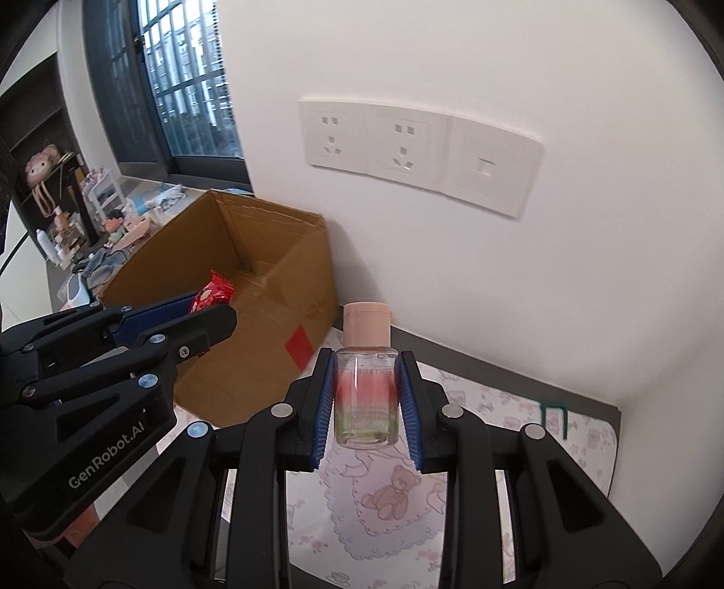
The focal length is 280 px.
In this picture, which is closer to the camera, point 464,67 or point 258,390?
point 464,67

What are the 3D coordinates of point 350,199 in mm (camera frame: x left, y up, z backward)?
(16, 113, -332)

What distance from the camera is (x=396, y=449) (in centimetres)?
34.8

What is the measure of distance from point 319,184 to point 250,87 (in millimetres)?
163

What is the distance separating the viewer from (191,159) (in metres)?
0.718

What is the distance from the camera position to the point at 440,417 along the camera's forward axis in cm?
7.5

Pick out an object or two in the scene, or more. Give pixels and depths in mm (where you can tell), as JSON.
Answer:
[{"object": "cluttered desk", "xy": [91, 245]}, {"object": "green clip", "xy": [554, 415], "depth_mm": 355}, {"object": "box", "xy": [254, 326], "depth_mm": 293}, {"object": "small clear bottle", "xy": [367, 390]}]

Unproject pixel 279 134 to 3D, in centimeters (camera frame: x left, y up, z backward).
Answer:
(10.3, 19.4, -29.7)

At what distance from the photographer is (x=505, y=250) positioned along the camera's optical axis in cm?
29.5

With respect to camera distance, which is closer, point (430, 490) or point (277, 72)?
point (277, 72)

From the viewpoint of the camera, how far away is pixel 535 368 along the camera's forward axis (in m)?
0.402

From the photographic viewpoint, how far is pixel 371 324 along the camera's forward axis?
0.127 meters

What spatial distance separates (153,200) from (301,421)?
0.949m

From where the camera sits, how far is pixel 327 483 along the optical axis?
320 millimetres

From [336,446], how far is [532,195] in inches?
15.88

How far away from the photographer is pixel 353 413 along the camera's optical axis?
105mm

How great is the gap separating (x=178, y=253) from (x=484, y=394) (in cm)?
58.0
